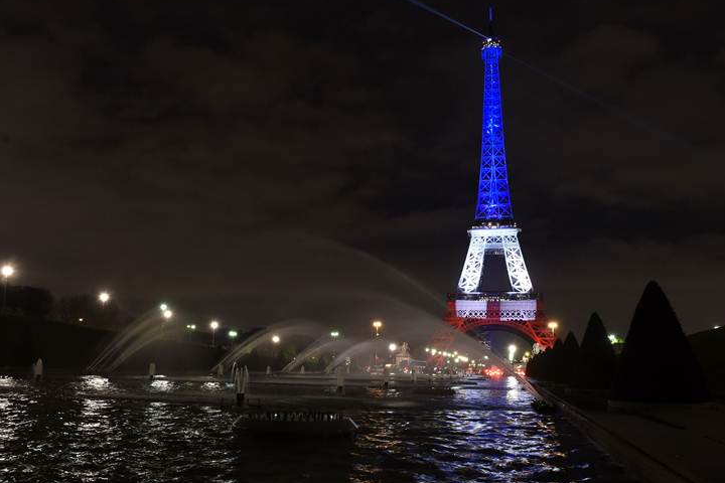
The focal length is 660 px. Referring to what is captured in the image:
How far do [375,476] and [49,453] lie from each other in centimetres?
715

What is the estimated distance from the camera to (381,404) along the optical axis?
30098 millimetres

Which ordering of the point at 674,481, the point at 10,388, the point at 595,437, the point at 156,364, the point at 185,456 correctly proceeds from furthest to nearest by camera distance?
the point at 156,364, the point at 10,388, the point at 595,437, the point at 185,456, the point at 674,481

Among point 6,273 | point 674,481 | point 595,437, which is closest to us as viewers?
point 674,481

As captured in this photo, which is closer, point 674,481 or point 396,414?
point 674,481

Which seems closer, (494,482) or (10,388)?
(494,482)

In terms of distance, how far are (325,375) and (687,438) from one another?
198 ft

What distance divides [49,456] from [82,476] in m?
2.39

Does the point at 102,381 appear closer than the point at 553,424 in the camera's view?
No

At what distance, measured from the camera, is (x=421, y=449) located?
1618cm

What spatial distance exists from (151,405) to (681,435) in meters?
18.8

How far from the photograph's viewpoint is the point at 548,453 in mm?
16240

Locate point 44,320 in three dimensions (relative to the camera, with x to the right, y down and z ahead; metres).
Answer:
(-28.91, 7.20, 60.35)

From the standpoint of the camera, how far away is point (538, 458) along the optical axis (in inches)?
605

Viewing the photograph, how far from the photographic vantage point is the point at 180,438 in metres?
17.0

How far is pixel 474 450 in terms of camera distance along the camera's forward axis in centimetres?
1627

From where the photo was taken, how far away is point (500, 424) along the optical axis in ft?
74.1

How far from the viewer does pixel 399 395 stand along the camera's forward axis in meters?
36.5

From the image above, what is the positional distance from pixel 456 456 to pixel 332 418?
426 centimetres

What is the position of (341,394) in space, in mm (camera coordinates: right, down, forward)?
(-1116, 8305, 35909)

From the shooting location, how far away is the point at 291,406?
26755 mm

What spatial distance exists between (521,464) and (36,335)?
5528 cm

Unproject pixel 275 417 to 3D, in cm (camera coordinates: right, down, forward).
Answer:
(-241, 487, 1840)
